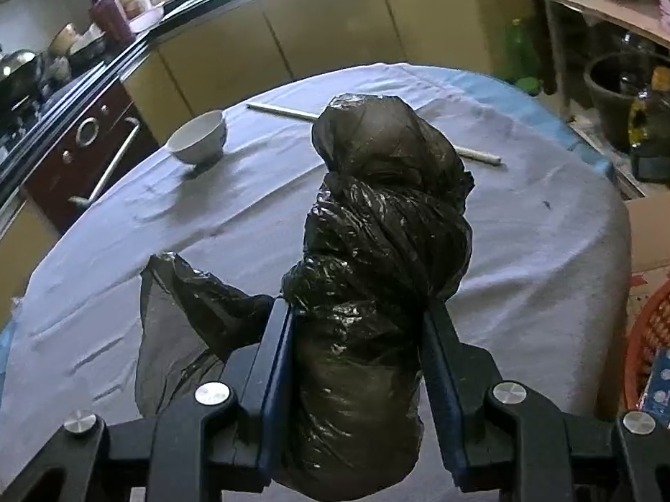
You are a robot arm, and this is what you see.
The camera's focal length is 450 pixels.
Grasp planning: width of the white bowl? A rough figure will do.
The true width of the white bowl is 10 cm.

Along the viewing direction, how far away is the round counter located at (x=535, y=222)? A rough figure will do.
The round counter has a depth from the camera of 38 cm.

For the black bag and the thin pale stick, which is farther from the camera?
Seen from the camera, of the black bag and the thin pale stick the further one is the thin pale stick.

